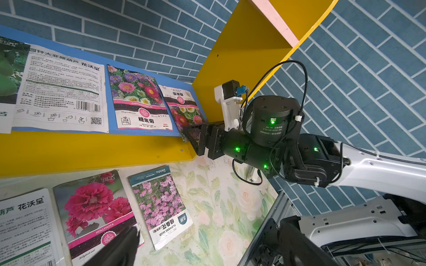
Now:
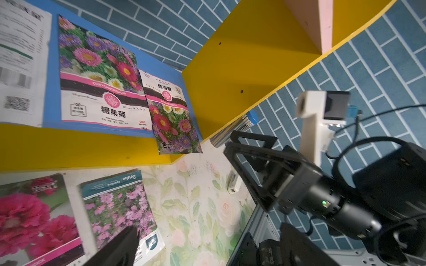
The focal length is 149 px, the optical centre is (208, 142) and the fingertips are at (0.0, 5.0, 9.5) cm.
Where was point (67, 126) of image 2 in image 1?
[121, 131]
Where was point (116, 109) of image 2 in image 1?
[147, 118]
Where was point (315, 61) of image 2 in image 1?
[286, 56]
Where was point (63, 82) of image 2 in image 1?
[115, 105]
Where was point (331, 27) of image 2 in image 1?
[289, 29]
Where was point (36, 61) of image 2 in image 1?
[100, 95]
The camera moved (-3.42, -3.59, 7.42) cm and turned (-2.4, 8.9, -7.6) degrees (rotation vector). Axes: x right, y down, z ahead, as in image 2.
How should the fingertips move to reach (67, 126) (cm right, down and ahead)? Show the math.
Match in image 1: (121, 131)
Lens distortion: small
Corrected for the turn = (121, 131) rotated by (2.4, -8.9, 7.6) degrees = (89, 109)
Shift in x = 89 - 67 = 22 px
Pixels from centre = 89 - 208 = -119 px
Depth = (focal length * move right - pixels from centre * move ahead) / shift = (149 * (-3.42) - (-119) * 7.42) / 22 = (-509.58 - (-882.98)) / 22 = 373.4 / 22 = 17.0 cm
Right of the camera = (x - centre x) * depth / focal length = (67 - 208) * 17.0 / 149 = -16.1 cm
Down from the camera = (y - centre y) * depth / focal length = (126 - 142) * 17.0 / 149 = -1.8 cm
Offset = (right, down, depth) - fingertips = (-16.1, -1.8, 17.0) - (0.0, 5.0, 9.5) = (-16.1, -6.8, 7.5) cm
Between the fingers? no
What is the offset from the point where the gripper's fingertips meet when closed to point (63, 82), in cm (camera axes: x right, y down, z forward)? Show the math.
Match in image 1: (115, 105)
Lens distortion: small
Corrected for the turn = (115, 105) rotated by (2.4, -8.9, 7.6) degrees = (85, 78)
Shift in x = 85 - 63 = 22 px
Pixels from centre = 85 - 208 = -123 px
Depth = (focal length * move right - pixels from centre * move ahead) / shift = (149 * (-3.42) - (-123) * 7.42) / 22 = (-509.58 - (-912.66)) / 22 = 403.08 / 22 = 18.3 cm
Right of the camera ≈ -17.8 cm
Down from the camera ≈ -6.9 cm
Offset = (right, down, depth) - fingertips = (-17.8, -6.9, 18.3) - (0.0, 5.0, 9.5) = (-17.8, -11.9, 8.8) cm
Between the fingers? no
